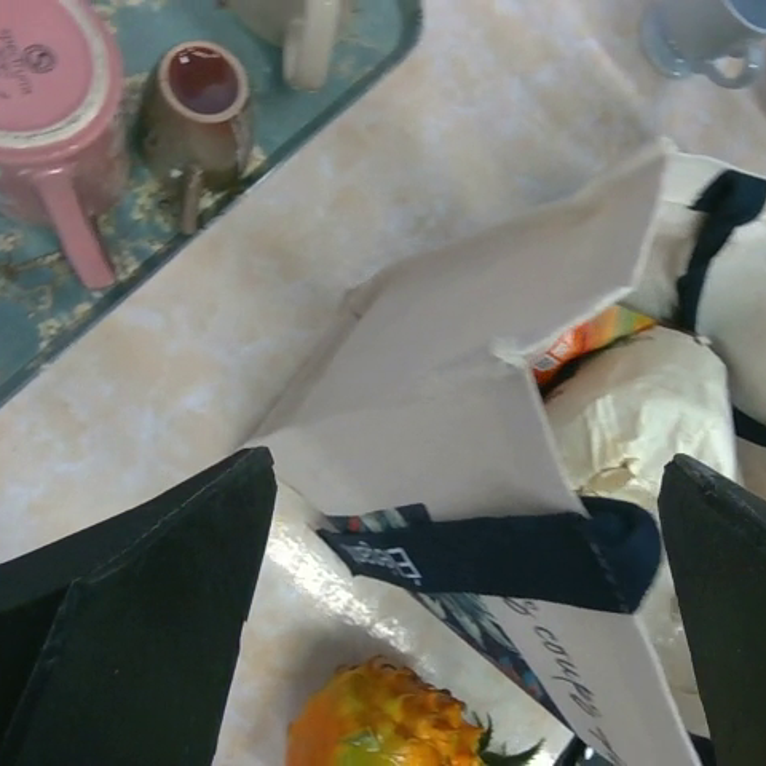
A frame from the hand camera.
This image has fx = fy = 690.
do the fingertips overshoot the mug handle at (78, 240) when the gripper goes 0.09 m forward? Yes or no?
no
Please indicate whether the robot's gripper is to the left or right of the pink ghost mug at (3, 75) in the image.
right
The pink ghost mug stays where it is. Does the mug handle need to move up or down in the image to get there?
up
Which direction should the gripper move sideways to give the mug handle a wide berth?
right
